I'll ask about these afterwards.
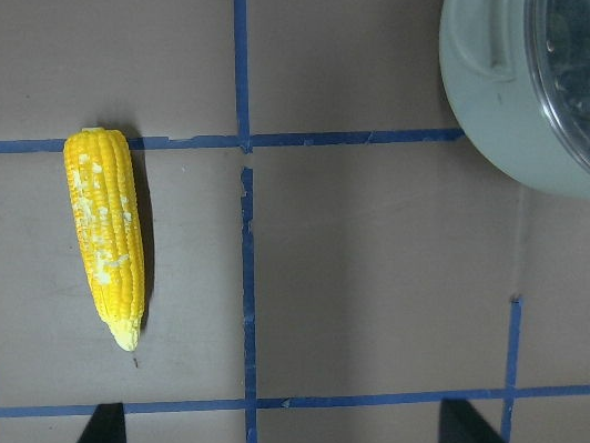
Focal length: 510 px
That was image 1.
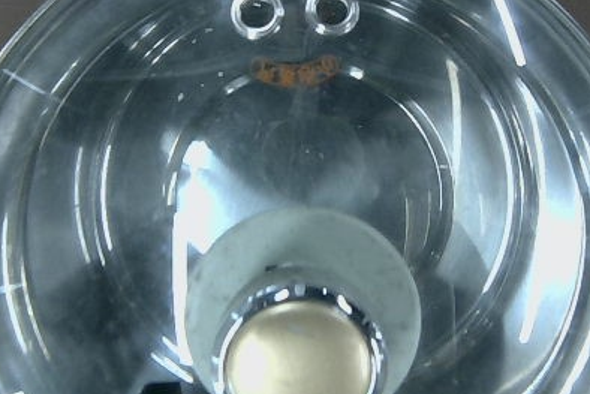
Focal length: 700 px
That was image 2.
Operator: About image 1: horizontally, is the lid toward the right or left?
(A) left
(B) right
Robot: B
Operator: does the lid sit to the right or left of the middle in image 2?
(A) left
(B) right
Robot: A
